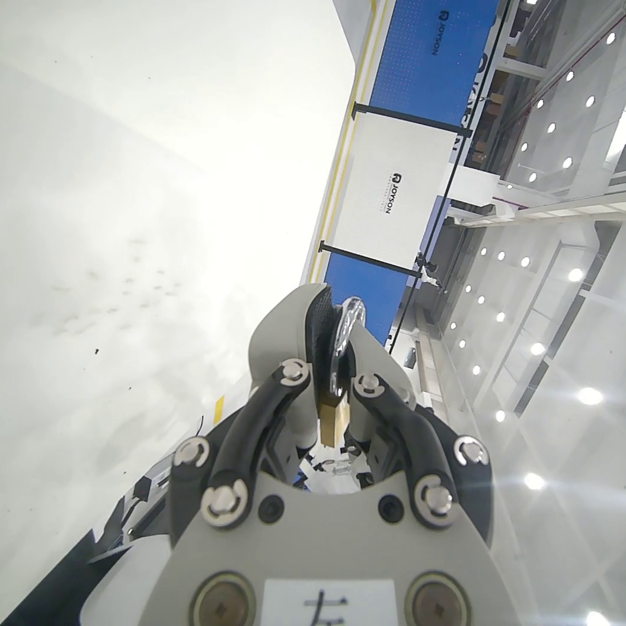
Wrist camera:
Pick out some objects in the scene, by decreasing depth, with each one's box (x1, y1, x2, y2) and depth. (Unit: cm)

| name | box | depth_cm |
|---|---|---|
| blue partition panel | [325, 254, 408, 345] | 336.5 |
| white partition panel | [331, 114, 455, 267] | 294.1 |
| blue partition panel | [370, 0, 498, 126] | 250.0 |

